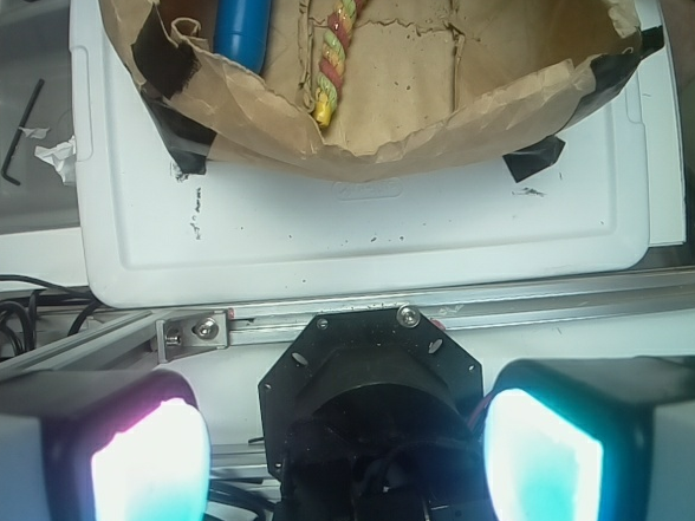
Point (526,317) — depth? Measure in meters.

0.267 meters

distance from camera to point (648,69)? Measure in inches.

10.5 inches

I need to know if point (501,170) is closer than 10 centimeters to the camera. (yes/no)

No

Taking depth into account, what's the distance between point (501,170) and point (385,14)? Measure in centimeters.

12.7 centimeters

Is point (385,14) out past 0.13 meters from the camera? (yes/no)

Yes

